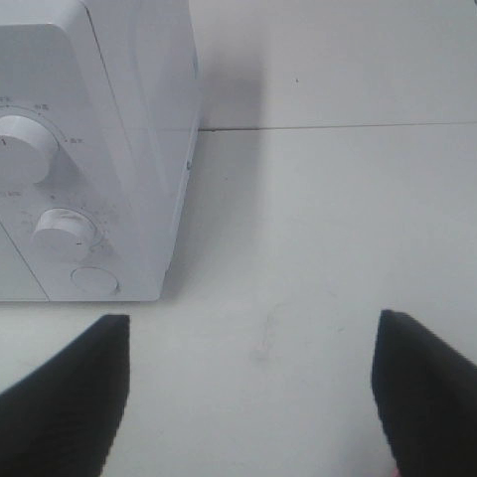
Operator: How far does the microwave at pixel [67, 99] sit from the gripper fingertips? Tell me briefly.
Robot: The Euclidean distance from the gripper fingertips to the microwave at pixel [67, 99] is 20.2 centimeters.
